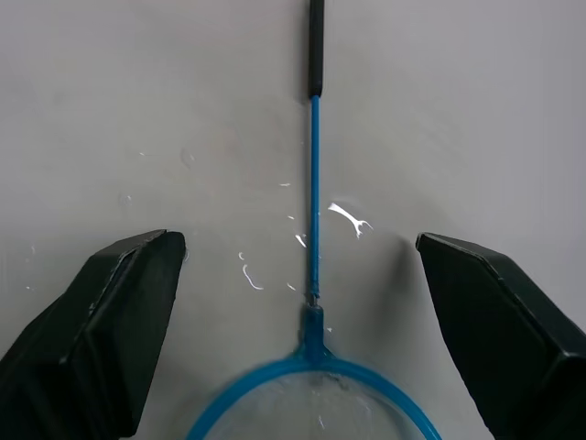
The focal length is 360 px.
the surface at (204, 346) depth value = 3.7 inches.
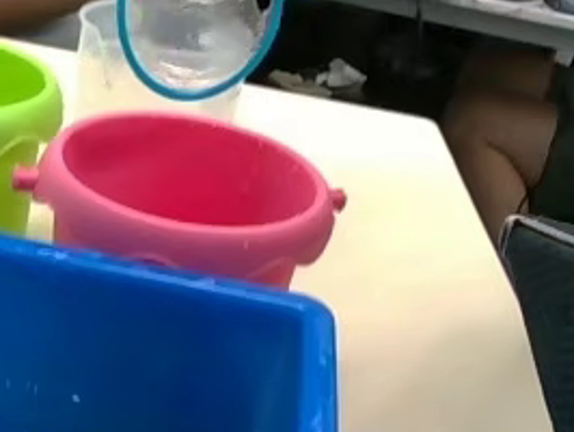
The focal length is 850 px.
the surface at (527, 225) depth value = 3.8 inches.
